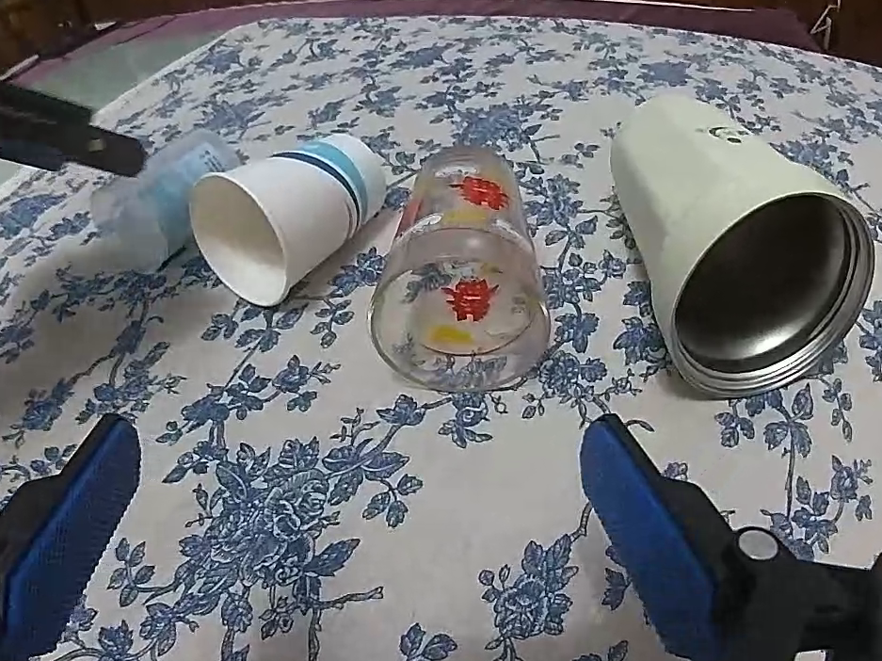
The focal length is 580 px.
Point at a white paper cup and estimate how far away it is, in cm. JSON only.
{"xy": [266, 218], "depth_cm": 25.9}
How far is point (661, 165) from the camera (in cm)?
21.3
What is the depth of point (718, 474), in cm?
17.0
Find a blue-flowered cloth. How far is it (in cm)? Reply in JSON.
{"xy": [360, 618], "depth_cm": 15.9}
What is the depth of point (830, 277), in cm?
17.8
